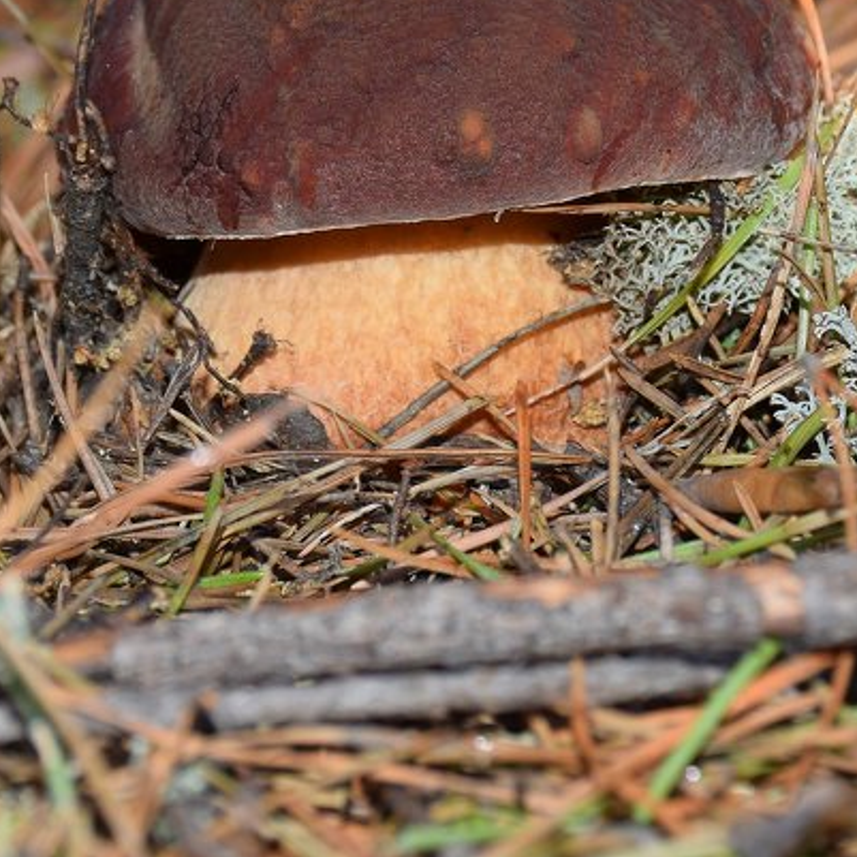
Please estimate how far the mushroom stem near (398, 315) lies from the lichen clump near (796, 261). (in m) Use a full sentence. The vector from the mushroom stem near (398, 315) to the lichen clump near (796, 261) has a length of 0.050 meters.
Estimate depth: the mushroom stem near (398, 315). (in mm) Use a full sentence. The mushroom stem near (398, 315) sits 245 millimeters from the camera.
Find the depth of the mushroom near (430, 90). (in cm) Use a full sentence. In this image, the depth of the mushroom near (430, 90) is roughly 21.5 centimeters.
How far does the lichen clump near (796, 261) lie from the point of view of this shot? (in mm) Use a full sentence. The lichen clump near (796, 261) sits 243 millimeters from the camera.
